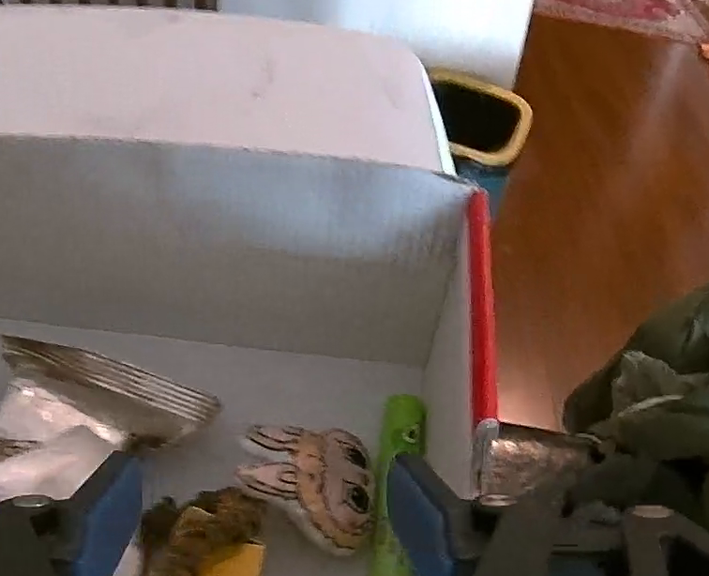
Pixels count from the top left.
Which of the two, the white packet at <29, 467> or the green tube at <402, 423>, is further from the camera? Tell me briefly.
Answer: I'd go with the green tube.
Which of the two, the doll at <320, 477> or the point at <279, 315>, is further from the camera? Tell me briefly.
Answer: I'd go with the point at <279, 315>.
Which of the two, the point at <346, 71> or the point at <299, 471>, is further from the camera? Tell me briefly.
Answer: I'd go with the point at <346, 71>.
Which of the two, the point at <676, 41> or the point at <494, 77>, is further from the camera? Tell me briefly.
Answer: I'd go with the point at <676, 41>.
